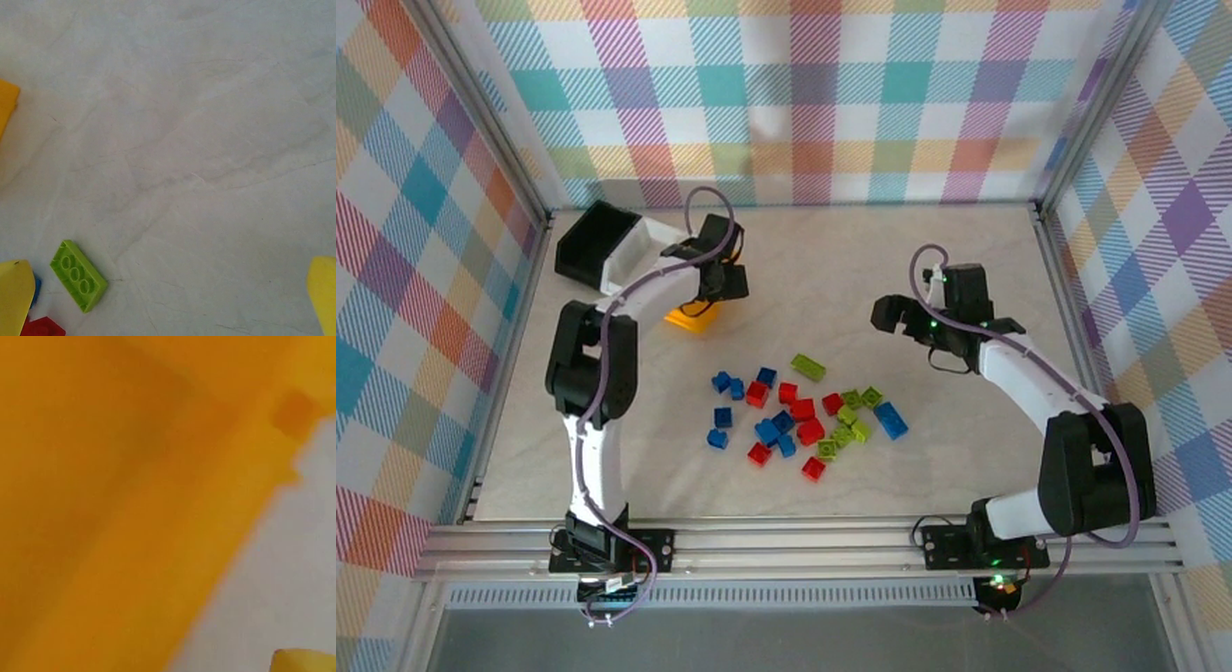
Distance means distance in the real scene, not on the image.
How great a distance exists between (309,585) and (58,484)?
0.266 feet

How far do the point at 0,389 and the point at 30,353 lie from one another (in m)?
0.014

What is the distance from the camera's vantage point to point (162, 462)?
15.5 centimetres

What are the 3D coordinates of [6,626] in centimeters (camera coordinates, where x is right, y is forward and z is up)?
(-4.6, 14.8, -3.5)

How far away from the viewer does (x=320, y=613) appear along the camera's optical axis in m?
0.172

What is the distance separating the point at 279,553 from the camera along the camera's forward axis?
0.170 metres

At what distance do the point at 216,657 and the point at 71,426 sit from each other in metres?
0.080

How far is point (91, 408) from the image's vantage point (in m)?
0.155

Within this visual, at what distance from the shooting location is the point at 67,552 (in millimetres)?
153

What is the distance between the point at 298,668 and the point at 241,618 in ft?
0.255

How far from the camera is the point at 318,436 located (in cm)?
17.4

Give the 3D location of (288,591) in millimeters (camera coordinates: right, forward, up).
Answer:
(35, 170, -26)

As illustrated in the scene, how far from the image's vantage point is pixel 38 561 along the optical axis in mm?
151

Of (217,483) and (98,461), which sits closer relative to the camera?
(217,483)

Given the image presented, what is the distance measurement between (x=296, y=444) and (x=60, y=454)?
82mm

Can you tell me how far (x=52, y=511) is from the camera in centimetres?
15.2

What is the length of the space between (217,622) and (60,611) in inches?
1.85

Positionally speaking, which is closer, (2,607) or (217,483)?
(217,483)

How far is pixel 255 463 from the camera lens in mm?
87

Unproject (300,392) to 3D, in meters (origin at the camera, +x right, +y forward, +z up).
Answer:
(0.020, 0.089, 0.018)
